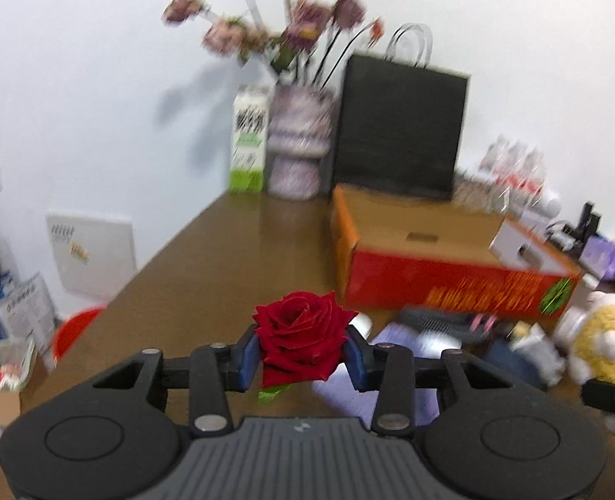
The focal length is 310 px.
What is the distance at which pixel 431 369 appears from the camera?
92 millimetres

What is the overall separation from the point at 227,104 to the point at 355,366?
2.428 ft

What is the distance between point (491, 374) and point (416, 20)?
2.600 feet

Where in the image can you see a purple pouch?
(348, 396)

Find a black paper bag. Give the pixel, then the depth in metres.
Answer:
(401,126), 0.583 metres

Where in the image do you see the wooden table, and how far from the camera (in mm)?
(221, 260), 386 mm

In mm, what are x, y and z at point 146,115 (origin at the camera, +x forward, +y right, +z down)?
(710, -436, -369)

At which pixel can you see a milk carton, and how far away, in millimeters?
(246, 142), 632 millimeters

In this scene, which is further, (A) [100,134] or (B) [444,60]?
(A) [100,134]

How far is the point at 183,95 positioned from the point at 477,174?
734 millimetres

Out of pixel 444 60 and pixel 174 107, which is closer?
pixel 444 60

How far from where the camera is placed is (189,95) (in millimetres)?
685

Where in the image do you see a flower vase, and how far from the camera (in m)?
(299,142), 0.601 m

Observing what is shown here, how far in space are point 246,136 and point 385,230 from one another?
1.159 feet

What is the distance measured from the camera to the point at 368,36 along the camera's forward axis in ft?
1.954

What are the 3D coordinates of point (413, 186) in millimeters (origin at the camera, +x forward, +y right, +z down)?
(628, 225, -134)

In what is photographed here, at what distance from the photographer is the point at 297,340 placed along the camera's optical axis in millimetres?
127

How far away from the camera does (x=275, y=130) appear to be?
61.1 centimetres

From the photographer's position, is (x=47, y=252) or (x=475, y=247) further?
(x=47, y=252)

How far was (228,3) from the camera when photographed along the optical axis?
1.892 ft

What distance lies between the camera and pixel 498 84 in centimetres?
60.3

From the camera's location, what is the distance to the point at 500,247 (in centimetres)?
49.5
